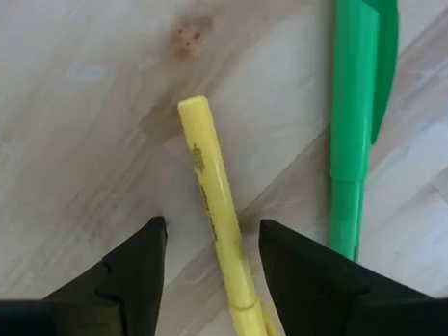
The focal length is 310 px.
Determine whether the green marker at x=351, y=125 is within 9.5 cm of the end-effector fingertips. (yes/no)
Yes.
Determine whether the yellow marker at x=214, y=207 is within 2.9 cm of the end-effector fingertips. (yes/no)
Yes.
